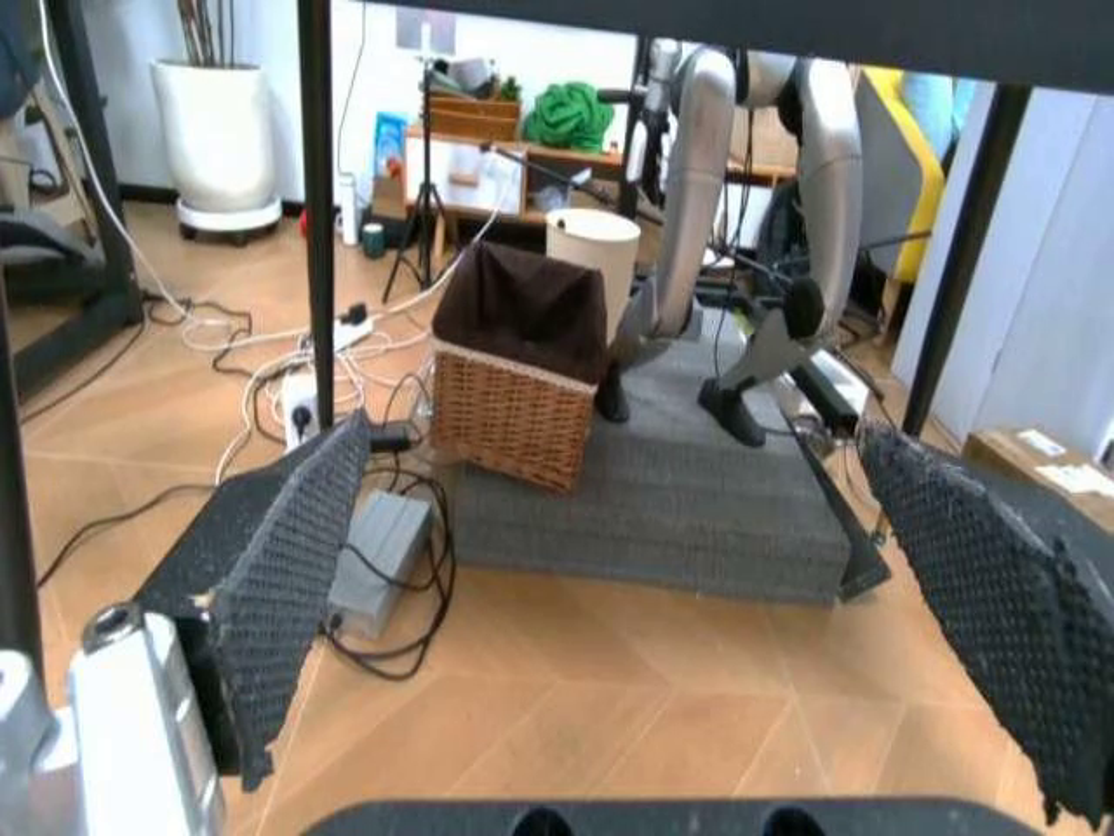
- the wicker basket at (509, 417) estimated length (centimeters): 29.2
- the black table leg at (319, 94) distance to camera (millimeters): 898
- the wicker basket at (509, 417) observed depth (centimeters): 105.7
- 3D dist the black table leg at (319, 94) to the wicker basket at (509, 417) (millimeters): 510
